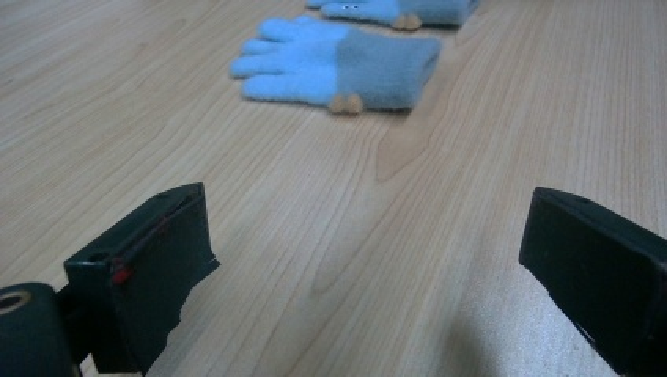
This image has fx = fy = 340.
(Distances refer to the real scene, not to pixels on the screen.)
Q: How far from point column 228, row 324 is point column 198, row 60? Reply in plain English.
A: Looks like 0.19 m.
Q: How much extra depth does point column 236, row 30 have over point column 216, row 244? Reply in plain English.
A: It's 0.12 m farther away.
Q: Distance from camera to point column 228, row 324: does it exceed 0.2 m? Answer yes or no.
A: no
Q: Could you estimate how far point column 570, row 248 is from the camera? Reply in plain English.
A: Close to 0.07 m.
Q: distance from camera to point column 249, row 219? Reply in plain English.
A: Approximately 0.15 m.
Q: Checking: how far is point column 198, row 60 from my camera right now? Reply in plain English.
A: Close to 0.24 m.
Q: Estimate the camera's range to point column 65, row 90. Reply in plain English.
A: Roughly 0.23 m.
